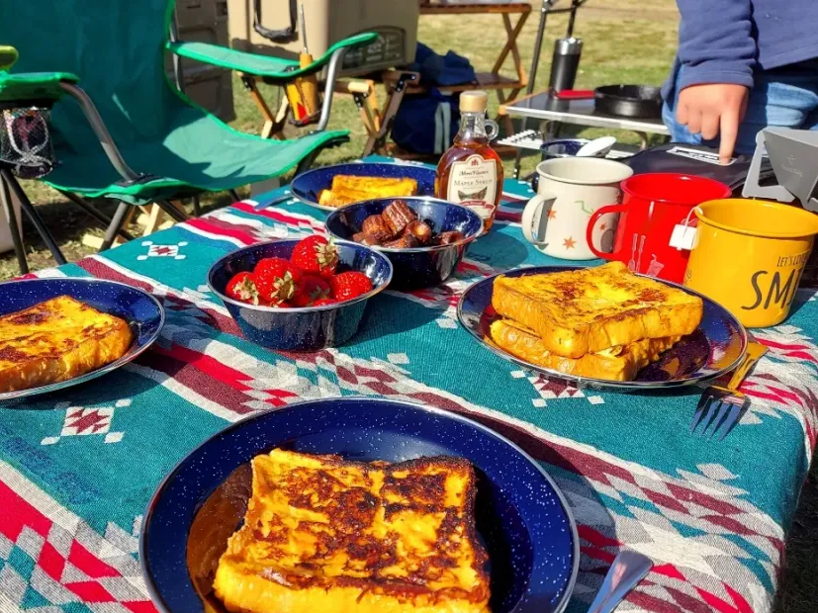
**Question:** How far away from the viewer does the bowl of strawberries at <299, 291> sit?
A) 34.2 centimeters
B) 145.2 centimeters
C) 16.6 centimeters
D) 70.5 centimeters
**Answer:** D

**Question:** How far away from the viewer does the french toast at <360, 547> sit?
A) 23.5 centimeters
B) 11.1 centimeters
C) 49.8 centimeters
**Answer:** C

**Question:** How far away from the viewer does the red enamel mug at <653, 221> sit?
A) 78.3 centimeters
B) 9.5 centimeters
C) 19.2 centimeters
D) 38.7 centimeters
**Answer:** A

